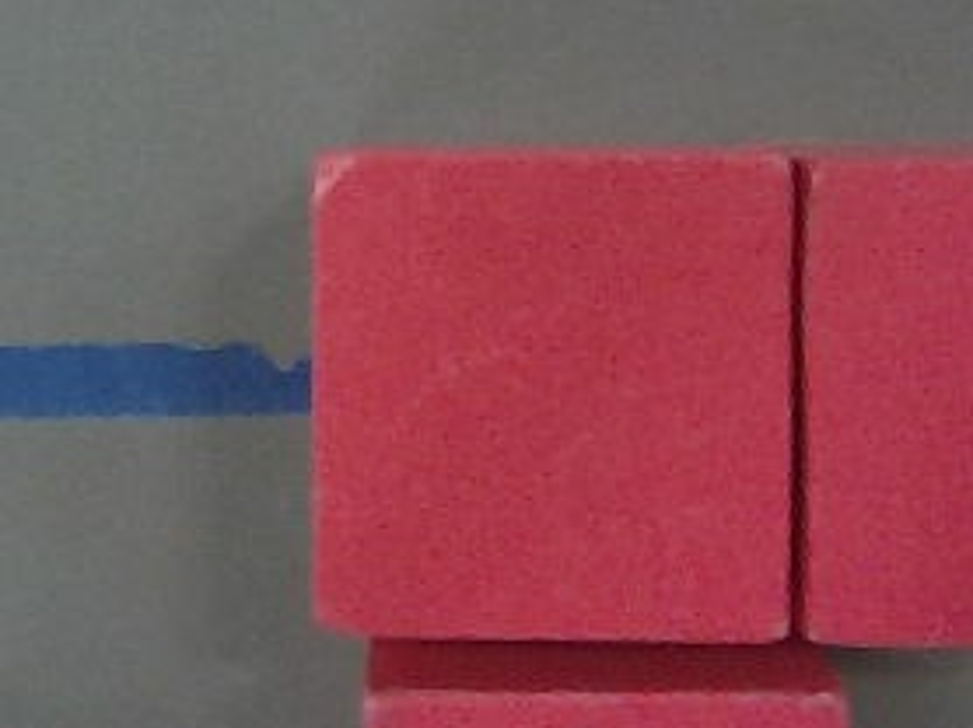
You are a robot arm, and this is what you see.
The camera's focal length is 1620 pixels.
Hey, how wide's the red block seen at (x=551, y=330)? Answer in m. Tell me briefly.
The span of the red block seen at (x=551, y=330) from edge to edge is 0.049 metres.
